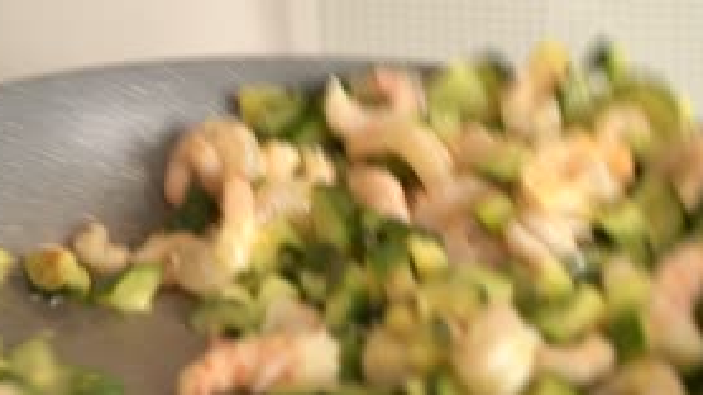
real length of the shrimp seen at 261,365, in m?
~0.042 metres
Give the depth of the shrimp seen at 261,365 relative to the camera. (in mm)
~639 millimetres
